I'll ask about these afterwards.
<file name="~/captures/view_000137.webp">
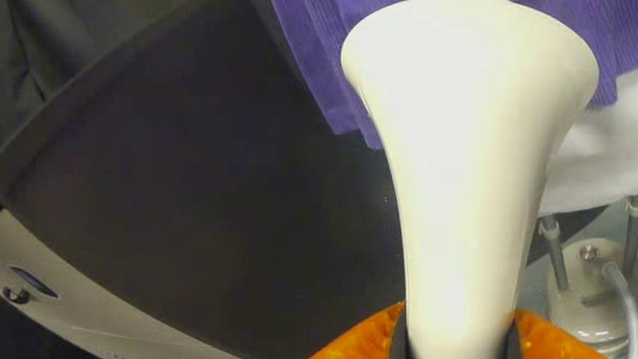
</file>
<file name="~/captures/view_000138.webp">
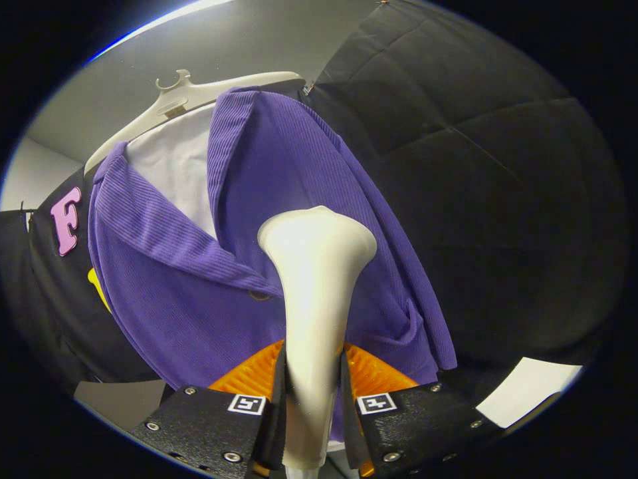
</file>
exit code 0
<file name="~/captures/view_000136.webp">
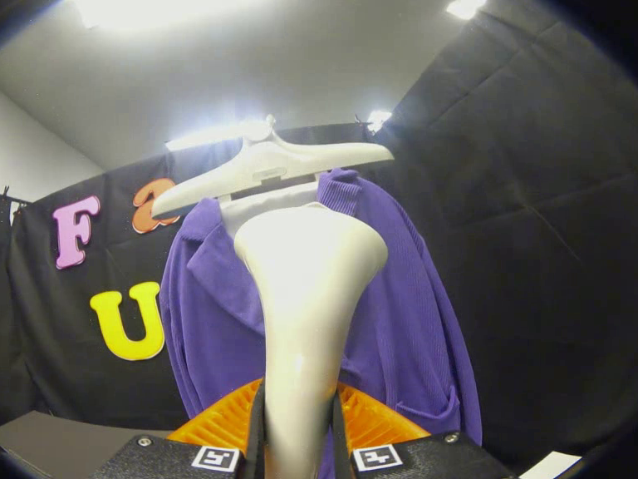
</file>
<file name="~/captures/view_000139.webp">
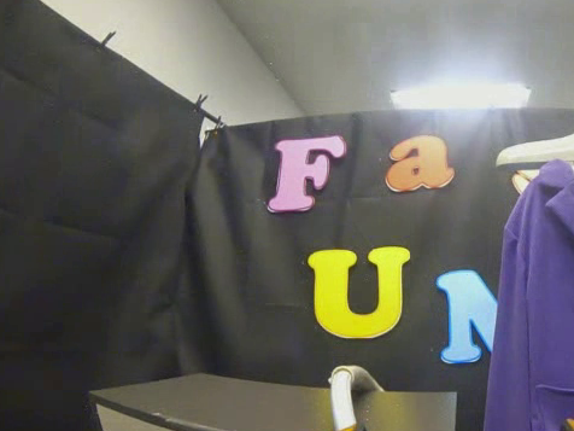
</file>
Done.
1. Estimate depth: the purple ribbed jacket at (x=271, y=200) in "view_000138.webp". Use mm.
172 mm, roughly.
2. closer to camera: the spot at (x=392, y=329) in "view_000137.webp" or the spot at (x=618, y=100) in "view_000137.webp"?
It's the spot at (x=392, y=329) in "view_000137.webp".
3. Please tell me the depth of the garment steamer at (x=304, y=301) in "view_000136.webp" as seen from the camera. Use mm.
Looks like 123 mm.
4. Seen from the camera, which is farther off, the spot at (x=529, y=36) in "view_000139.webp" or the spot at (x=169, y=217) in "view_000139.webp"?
The spot at (x=529, y=36) in "view_000139.webp" lies farther out.
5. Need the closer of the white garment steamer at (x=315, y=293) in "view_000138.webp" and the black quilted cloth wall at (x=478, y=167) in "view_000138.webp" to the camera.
The white garment steamer sits closer.
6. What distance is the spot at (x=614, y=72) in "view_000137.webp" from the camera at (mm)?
The camera is 175 mm from the spot at (x=614, y=72) in "view_000137.webp".
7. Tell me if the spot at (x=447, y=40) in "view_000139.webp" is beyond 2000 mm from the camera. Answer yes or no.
Yes
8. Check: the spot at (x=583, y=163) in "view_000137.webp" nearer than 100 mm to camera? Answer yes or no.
No
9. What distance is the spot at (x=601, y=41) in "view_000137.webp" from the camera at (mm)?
Maybe 166 mm.
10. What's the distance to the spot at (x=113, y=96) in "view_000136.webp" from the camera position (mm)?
Its depth is about 1467 mm.
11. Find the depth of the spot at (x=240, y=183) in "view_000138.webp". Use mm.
Approximately 171 mm.
